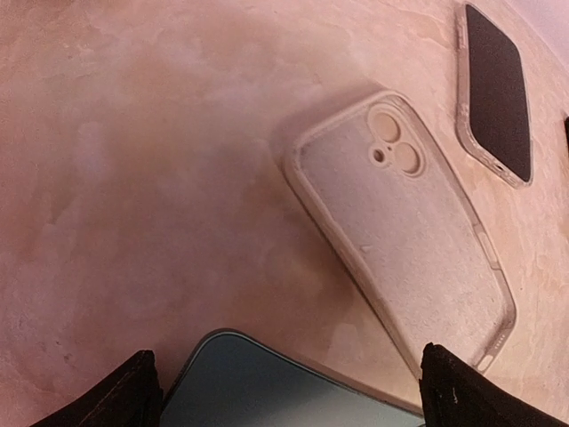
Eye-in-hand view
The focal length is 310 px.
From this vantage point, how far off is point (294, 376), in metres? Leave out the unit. 0.109
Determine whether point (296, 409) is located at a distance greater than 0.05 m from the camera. Yep.
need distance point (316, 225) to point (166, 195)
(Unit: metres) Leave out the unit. 0.059
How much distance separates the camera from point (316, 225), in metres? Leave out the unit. 0.125
